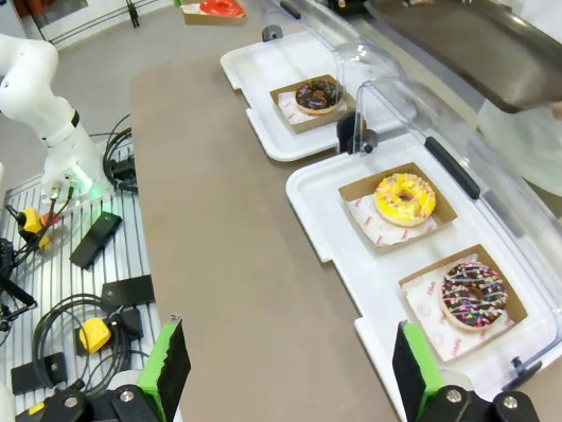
* **lens-to-spot at column 421, row 72 distance (meters):** 2.39
* **estimated depth of the spot at column 83, row 334 (meters):** 0.64
* **camera range to the spot at column 263, row 227 (meters):** 0.61
